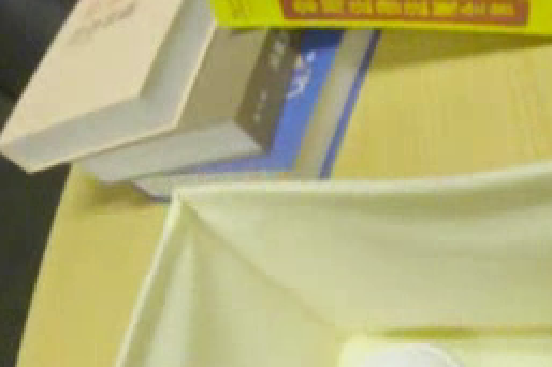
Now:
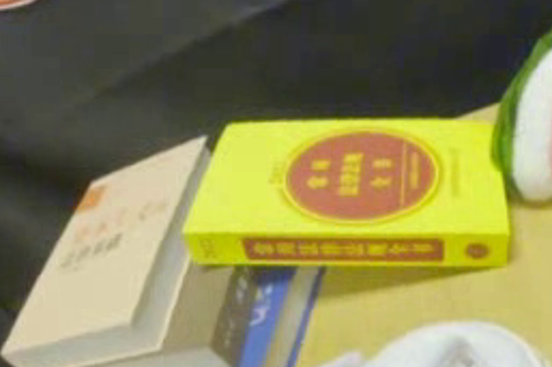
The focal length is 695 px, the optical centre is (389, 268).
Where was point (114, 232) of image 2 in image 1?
[129, 1]
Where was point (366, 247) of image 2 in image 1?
[431, 6]
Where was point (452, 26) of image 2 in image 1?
out of view
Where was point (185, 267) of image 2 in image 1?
[210, 31]
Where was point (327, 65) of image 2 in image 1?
out of view
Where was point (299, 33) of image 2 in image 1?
out of view
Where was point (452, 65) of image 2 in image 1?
out of view
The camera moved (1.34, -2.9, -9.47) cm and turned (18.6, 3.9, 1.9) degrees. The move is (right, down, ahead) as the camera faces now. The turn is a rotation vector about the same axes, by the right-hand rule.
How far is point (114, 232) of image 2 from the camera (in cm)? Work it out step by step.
In image 1: (129, 1)
Lens distortion: too large to triangulate
Estimated depth ≈ 60.9 cm
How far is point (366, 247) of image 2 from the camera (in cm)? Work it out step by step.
In image 1: (431, 6)
Lens distortion: too large to triangulate
Estimated depth ≈ 55.5 cm
